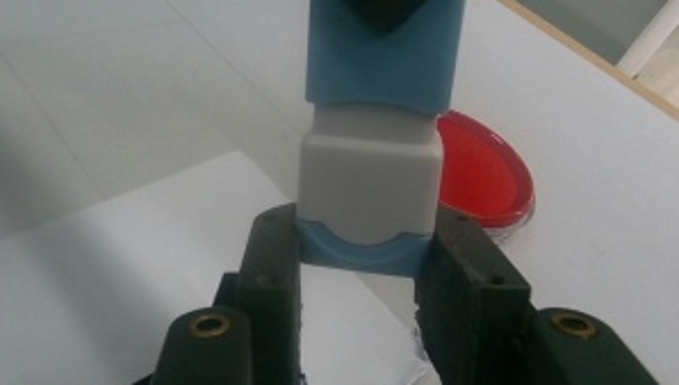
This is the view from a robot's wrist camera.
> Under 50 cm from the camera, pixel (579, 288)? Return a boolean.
true
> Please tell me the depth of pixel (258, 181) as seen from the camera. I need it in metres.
Approximately 0.19 m.
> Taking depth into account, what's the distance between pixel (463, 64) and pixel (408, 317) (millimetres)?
Around 206 mm, point to point.
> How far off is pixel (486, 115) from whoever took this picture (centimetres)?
29 cm from the camera.
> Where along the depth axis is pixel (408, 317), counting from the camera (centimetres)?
Maybe 17 cm.
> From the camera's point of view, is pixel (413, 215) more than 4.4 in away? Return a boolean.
false
